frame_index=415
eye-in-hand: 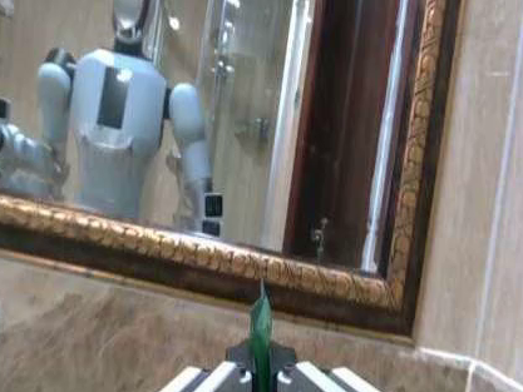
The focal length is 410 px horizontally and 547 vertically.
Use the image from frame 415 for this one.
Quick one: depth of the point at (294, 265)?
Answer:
45.6 centimetres
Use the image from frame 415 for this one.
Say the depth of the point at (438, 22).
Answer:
49.1 centimetres
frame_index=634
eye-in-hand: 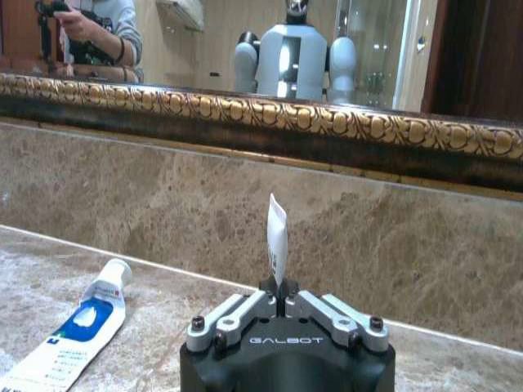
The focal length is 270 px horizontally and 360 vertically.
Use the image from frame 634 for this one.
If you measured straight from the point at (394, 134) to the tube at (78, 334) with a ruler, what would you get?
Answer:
33.6 centimetres
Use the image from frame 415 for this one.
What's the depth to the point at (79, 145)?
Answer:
119.2 centimetres
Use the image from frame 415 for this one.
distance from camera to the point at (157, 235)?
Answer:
43.9 centimetres
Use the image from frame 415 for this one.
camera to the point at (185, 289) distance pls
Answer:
45.5 centimetres
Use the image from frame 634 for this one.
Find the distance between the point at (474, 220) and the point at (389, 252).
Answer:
8.9 centimetres
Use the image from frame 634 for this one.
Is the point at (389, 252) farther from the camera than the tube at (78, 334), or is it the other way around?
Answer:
the point at (389, 252)
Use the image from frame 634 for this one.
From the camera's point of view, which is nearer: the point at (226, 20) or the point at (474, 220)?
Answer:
the point at (474, 220)
